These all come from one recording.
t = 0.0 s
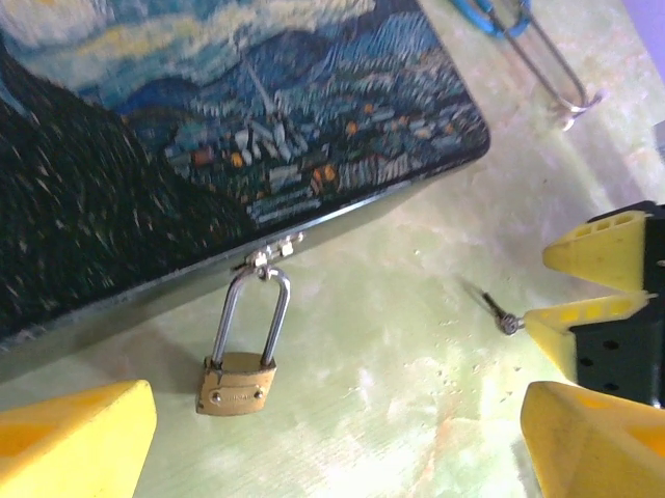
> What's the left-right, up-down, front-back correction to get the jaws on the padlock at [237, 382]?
41 millimeters to the left, 57 millimeters down and 50 millimeters forward, relative to the hand.
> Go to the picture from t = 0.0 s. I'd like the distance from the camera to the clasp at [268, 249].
Depth: 132 millimeters.
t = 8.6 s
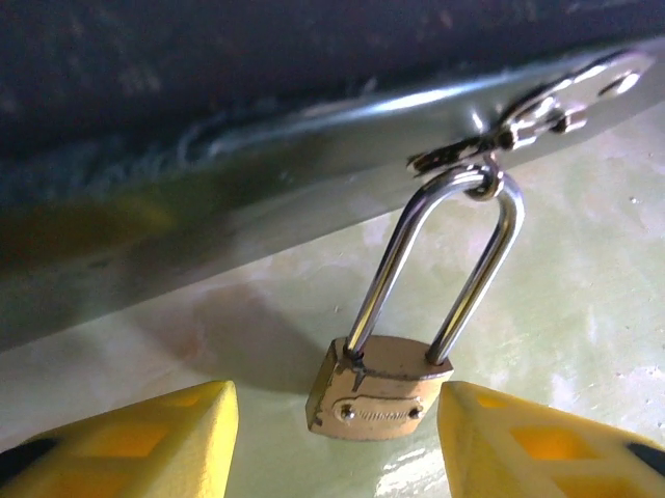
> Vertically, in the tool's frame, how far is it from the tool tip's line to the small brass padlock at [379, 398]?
I'd say 3 millimeters down.
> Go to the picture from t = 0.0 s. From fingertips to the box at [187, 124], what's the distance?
86 millimeters.
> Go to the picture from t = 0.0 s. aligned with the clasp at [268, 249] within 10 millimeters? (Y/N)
N
